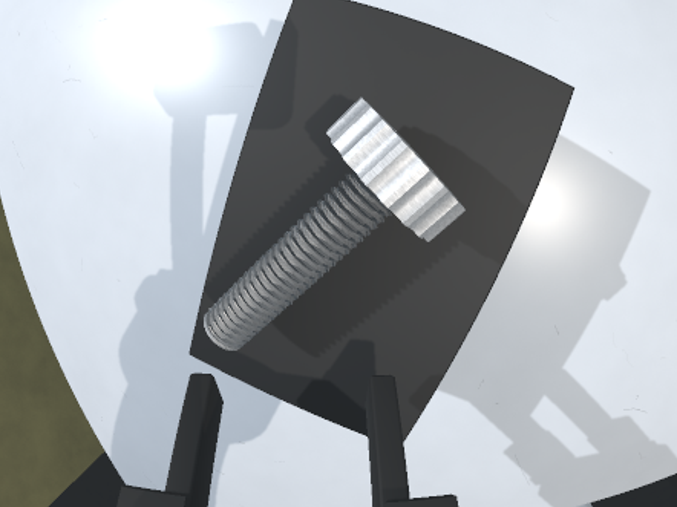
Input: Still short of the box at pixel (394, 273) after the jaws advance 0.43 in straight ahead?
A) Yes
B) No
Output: A
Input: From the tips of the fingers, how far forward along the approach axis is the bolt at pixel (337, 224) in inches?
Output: 0.6 in
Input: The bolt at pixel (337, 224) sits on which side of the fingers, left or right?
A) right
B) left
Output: A
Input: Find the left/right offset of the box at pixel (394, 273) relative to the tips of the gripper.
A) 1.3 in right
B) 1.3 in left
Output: A
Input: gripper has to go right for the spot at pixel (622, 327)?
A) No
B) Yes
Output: B
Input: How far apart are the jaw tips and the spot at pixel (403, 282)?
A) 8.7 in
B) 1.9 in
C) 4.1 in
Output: B
